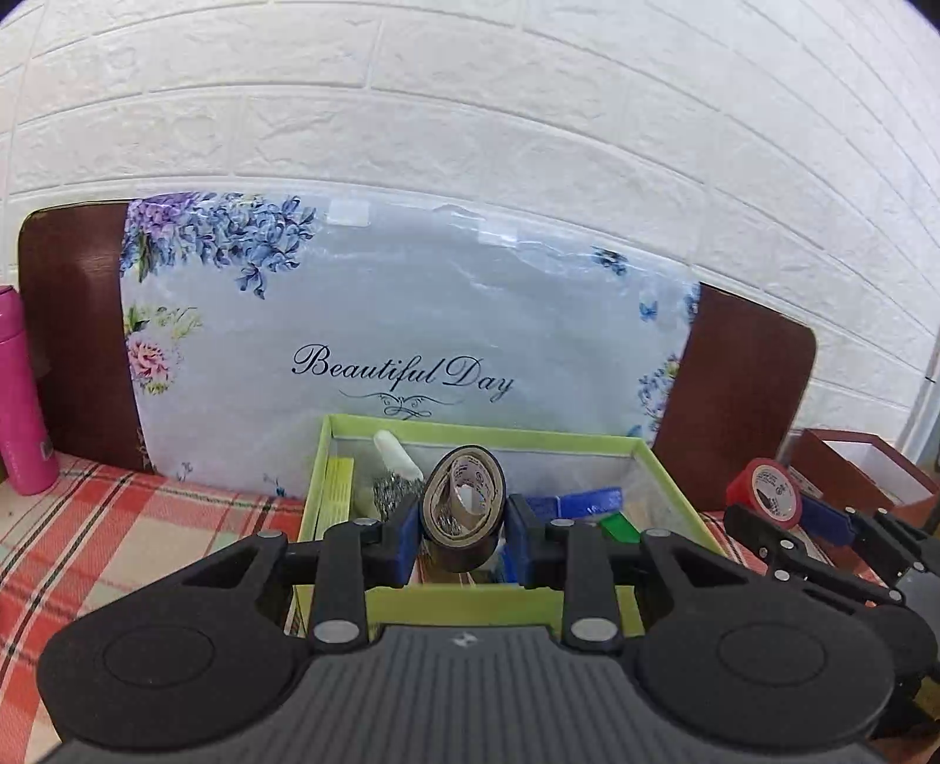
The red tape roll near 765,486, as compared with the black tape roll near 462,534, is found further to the right in the image.
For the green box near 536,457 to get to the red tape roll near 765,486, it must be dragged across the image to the right.
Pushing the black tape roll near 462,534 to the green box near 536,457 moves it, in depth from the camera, farther
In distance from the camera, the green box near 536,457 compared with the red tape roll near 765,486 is farther.
